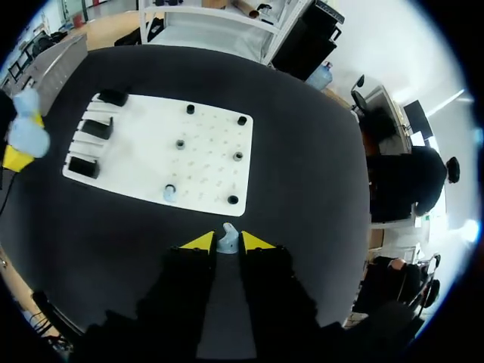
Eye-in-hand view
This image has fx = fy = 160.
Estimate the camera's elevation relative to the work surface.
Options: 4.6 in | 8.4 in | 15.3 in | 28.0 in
8.4 in
